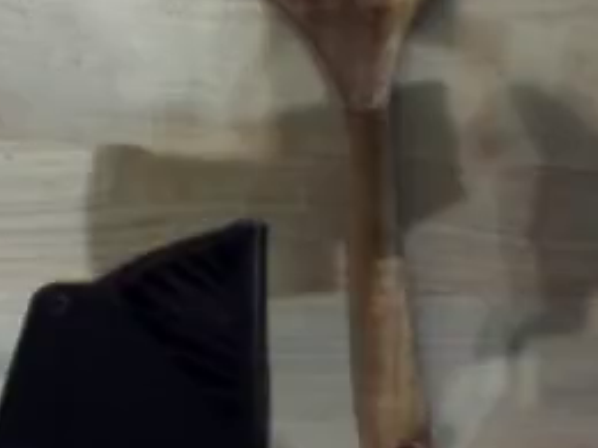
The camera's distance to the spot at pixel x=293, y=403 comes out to 281 mm.
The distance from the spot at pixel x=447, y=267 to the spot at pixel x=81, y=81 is 132 mm.
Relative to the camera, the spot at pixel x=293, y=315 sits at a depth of 274 mm.
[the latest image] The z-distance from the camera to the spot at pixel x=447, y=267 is 281 mm.
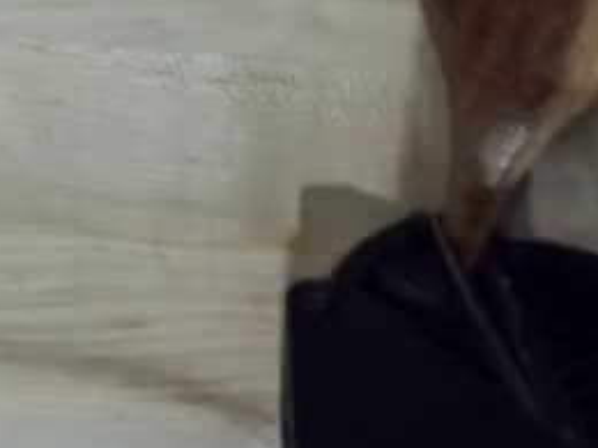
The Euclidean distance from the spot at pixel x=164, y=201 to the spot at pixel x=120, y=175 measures 12 mm.
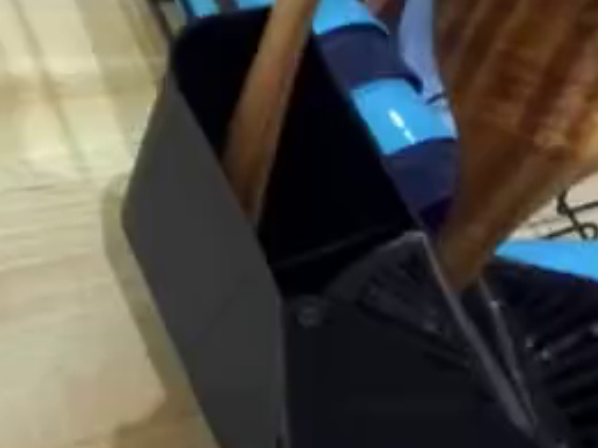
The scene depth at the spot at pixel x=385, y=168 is 252 mm.
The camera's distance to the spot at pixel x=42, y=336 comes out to 315 mm.
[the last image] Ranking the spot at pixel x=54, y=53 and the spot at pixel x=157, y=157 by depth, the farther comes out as the spot at pixel x=54, y=53.
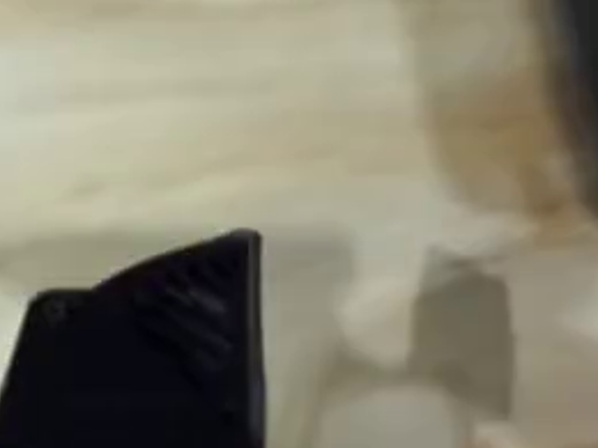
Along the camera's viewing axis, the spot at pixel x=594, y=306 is 403 mm out.
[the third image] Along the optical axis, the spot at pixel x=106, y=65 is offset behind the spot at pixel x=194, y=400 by 59 mm.
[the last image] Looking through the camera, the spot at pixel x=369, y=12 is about 404 mm away.
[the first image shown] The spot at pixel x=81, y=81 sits 244 mm from the camera.
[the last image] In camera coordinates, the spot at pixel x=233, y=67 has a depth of 384 mm.
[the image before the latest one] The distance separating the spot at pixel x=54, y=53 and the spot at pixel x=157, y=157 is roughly 144 mm.
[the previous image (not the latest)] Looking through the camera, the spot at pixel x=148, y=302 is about 339 mm away.
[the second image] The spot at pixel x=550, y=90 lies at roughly 173 mm from the camera.
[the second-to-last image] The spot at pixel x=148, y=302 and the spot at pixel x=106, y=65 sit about 119 mm from each other.
